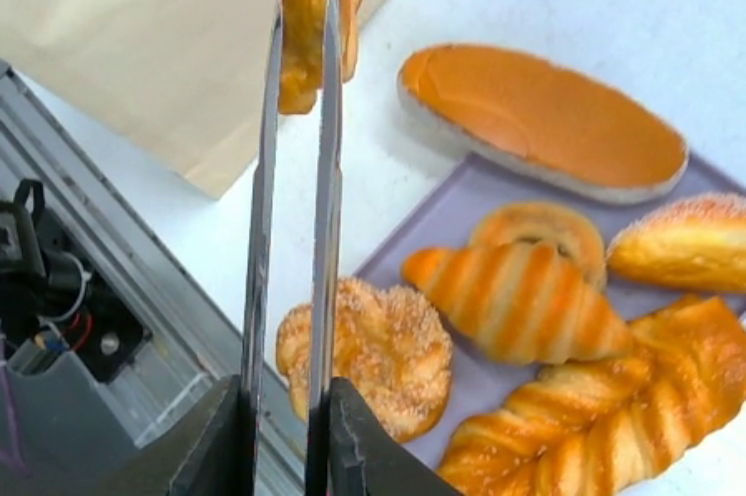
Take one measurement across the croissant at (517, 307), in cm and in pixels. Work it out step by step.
True size ≈ 7.7 cm
Opposite edges: (514, 243), (520, 363)
Apparent size = √((520 - 514)² + (363 - 243)²) = 120 px
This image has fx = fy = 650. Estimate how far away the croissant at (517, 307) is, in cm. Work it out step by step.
Distance from the camera = focal length × true size / apparent size = 650 × 7.7 / 120 = 41.7 cm
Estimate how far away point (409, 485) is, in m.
0.09
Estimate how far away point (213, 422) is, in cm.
11.3
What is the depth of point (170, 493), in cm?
8.3
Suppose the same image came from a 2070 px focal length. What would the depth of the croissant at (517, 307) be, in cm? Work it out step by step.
Distance from the camera = focal length × true size / apparent size = 2070 × 7.7 / 120 = 132.8 cm
